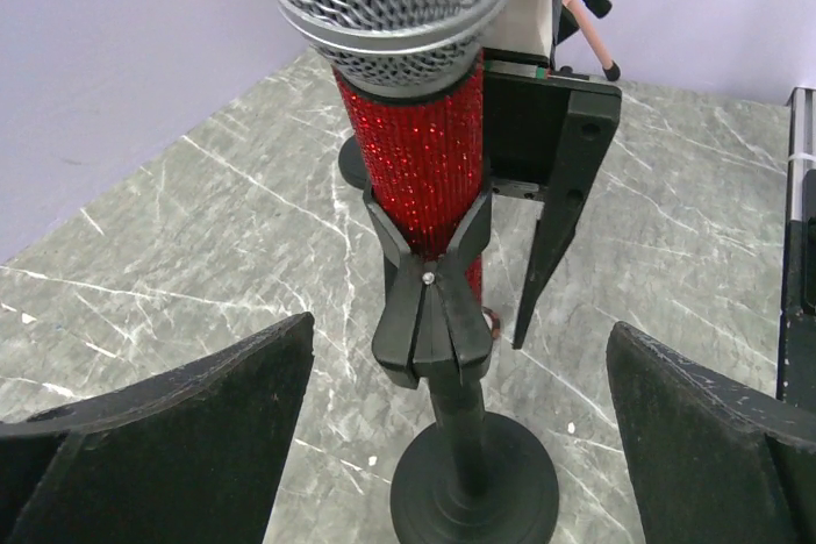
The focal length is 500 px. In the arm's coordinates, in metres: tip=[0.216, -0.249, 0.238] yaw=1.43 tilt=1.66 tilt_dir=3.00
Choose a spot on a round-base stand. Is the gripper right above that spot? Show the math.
Round-base stand: at (507, 516)
Spot straight below the gripper: (462, 348)
Gap right in the image ~ 0.009 m
Gap up in the image ~ 0.013 m (measured in the arm's xy plane; from this camera angle, the point appears below the landing spot)
Image right, in the arm's axes = (cos(yaw), sin(yaw)) = (cos(1.43), sin(1.43)) = (0.140, 0.990)
Image up, in the arm's axes = (-sin(yaw), cos(yaw)) = (-0.990, 0.140)
Move = gap right * image right + gap up * image up = 0.009 * (0.140, 0.990) + 0.013 * (-0.990, 0.140) = (-0.012, 0.011) m
Target = tip + move = (0.216, -0.249) + (-0.012, 0.011) = (0.204, -0.238) m
Distance to move = sqrt((-0.012)**2 + 0.011**2) = 0.016 m
Lined up (within 0.02 m)? 0.016 < 0.02, so yes
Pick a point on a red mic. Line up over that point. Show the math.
Red mic: at (396, 37)
Spot straight below the gripper: (462, 348)
Gap right in the image ~ -0.010 m
Gap up in the image ~ 0.029 m
Image right, in the arm's axes = (cos(yaw), sin(yaw)) = (cos(1.43), sin(1.43)) = (0.140, 0.990)
Image up, in the arm's axes = (-sin(yaw), cos(yaw)) = (-0.990, 0.140)
Move = gap right * image right + gap up * image up = -0.010 * (0.140, 0.990) + 0.029 * (-0.990, 0.140) = (-0.030, -0.006) m
Target = tip + move = (0.216, -0.249) + (-0.030, -0.006) = (0.186, -0.255) m
Distance to move = sqrt((-0.030)**2 + (-0.006)**2) = 0.031 m
Lined up already (within 0.02 m)? 0.031 >= 0.02, so no
